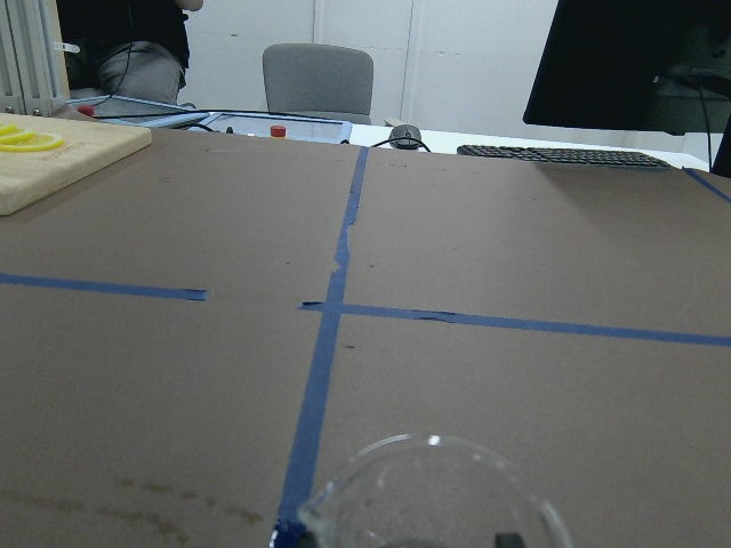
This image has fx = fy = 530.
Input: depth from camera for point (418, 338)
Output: The distance from the camera to point (418, 338) is 27.7 cm.
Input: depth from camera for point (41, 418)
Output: The camera sees point (41, 418) at a depth of 20.3 cm.
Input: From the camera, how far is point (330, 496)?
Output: Seen from the camera, point (330, 496) lies at a depth of 18.2 cm.
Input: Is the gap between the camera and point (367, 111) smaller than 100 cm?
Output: No.
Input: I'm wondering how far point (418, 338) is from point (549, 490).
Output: From point (549, 490) to point (418, 338) it is 10.3 cm.
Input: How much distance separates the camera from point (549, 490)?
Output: In this image, the depth of point (549, 490) is roughly 19.3 cm.
